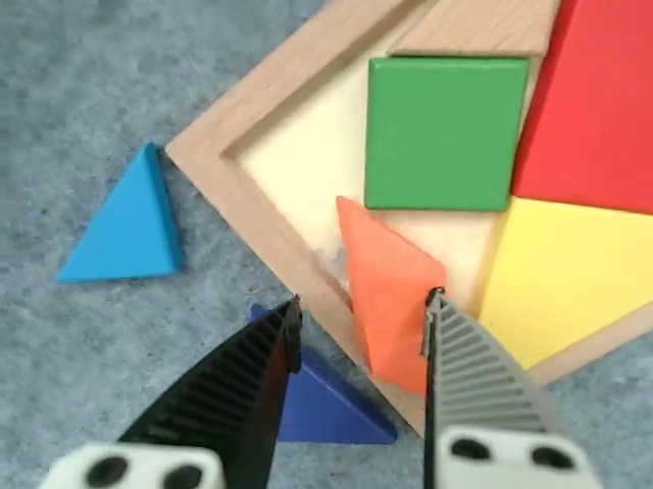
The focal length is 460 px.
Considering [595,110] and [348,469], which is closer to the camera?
[595,110]

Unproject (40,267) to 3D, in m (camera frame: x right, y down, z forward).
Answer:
(-0.083, 0.007, 0.134)

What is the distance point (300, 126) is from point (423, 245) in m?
0.05

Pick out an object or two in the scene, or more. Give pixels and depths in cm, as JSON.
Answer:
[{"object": "green square", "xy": [448, 131], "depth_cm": 10.6}, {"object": "light blue triangle", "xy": [128, 229], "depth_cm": 11.9}, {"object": "red triangle", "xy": [603, 102], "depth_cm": 10.4}, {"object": "dark blue triangle", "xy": [328, 406], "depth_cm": 14.1}, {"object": "yellow triangle", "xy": [571, 276], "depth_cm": 12.2}, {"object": "tray", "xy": [277, 90], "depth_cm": 10.5}]

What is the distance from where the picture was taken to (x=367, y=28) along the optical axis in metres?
0.10

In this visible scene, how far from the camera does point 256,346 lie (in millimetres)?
109

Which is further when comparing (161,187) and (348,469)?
(348,469)

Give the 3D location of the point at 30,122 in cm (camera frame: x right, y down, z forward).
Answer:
(-7.5, -3.1, 11.8)

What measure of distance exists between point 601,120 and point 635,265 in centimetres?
4.1

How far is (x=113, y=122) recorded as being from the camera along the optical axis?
117 mm

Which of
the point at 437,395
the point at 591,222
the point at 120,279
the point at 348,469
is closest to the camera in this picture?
the point at 437,395

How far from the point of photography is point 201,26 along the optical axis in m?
0.11

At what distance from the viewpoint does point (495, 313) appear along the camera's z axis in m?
0.13

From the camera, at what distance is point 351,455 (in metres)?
0.16

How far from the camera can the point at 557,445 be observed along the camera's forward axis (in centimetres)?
7.2

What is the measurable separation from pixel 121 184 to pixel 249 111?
0.123 feet

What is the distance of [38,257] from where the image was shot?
0.13m

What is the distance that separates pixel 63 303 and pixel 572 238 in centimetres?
14.4
